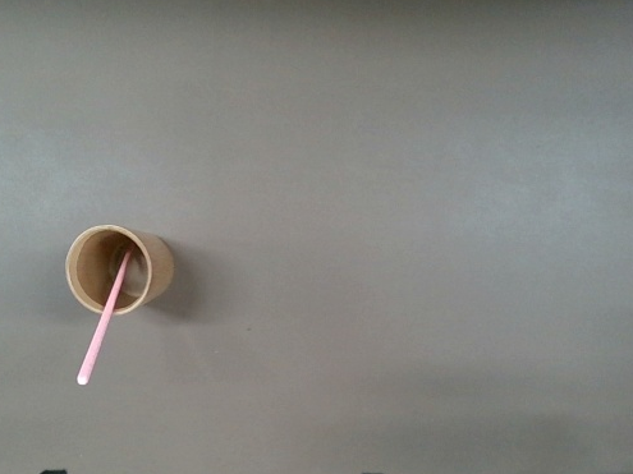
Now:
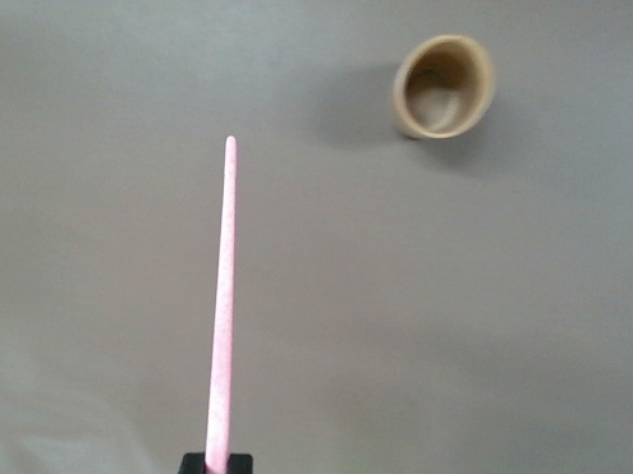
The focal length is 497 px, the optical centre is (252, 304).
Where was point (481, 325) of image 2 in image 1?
[263, 457]
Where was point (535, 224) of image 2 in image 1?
[276, 352]
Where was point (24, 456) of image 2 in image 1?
out of view
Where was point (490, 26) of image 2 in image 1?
[176, 193]
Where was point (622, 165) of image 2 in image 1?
[329, 285]
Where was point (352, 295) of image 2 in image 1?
[131, 460]
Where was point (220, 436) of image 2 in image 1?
moved
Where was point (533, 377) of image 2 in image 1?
out of view
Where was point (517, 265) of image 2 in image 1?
[274, 392]
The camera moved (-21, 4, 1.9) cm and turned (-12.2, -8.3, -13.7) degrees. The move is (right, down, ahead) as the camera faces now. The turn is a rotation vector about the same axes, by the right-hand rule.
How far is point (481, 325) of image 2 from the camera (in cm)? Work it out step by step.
In image 1: (263, 457)
Lens distortion: small
Corrected for the turn = (263, 457) rotated by (12.2, 8.3, 13.7) degrees = (310, 355)
Parallax in x = 310 - 481 = -171 px
Pixels from centre = 310 - 252 = 58 px
Depth = (focal length * move right - pixels from centre * move ahead) / parallax = (497 * (-21) - 58 * 1.9) / (-171) = (-10437 - 110.2) / (-171) = -10547.2 / (-171) = 61.7 cm
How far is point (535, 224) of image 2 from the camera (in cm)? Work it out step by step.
In image 1: (276, 352)
Lens distortion: small
Corrected for the turn = (276, 352) rotated by (12.2, 8.3, 13.7) degrees = (349, 260)
Parallax in x = 349 - 535 = -186 px
Pixels from centre = 349 - 252 = 97 px
Depth = (focal length * move right - pixels from centre * move ahead) / parallax = (497 * (-21) - 97 * 1.9) / (-186) = (-10437 - 184.3) / (-186) = -10621.3 / (-186) = 57.1 cm
